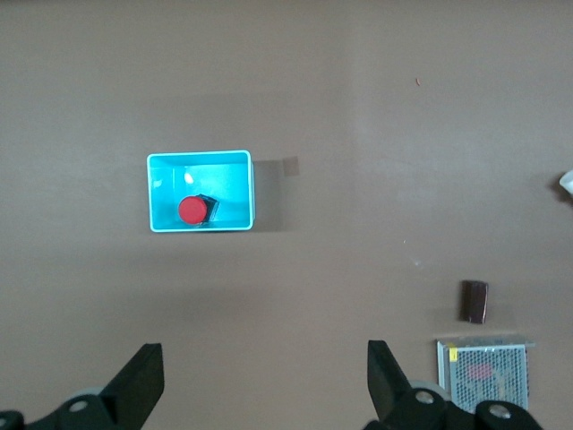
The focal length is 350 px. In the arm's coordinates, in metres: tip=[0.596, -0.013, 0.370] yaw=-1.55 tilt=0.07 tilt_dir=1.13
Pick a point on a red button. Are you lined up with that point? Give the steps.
Red button: pixel (192, 210)
Going straight down, the gripper lands at: (297, 244)
Error right in the image ≈ -0.138 m
Error up in the image ≈ 0.058 m
Image right, in the arm's axes = (cos(yaw), sin(yaw)) = (cos(-1.55), sin(-1.55)) = (0.021, -1.000)
Image up, in the arm's axes = (-sin(yaw), cos(yaw)) = (1.000, 0.021)
Move = error right × image right + error up × image up = -0.138 × (0.021, -1.000) + 0.058 × (1.000, 0.021) = (0.055, 0.139) m
Target = tip + move = (0.596, -0.013) + (0.055, 0.139) = (0.651, 0.126) m
Length of the move = √(0.055² + 0.139²) = 0.149 m
Lined up (within 0.02 m)? 0.149 ≥ 0.02, so no
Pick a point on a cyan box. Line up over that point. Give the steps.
Cyan box: pixel (250, 193)
Going straight down, the gripper lands at: (297, 244)
Error right in the image ≈ -0.060 m
Error up in the image ≈ 0.080 m
Image right, in the arm's axes = (cos(yaw), sin(yaw)) = (cos(-1.55), sin(-1.55)) = (0.021, -1.000)
Image up, in the arm's axes = (-sin(yaw), cos(yaw)) = (1.000, 0.021)
Move = error right × image right + error up × image up = -0.060 × (0.021, -1.000) + 0.080 × (1.000, 0.021) = (0.079, 0.062) m
Target = tip + move = (0.596, -0.013) + (0.079, 0.062) = (0.675, 0.049) m
Length of the move = √(0.079² + 0.062²) = 0.100 m
Lined up before moving (within 0.02 m)? 0.100 ≥ 0.02, so no
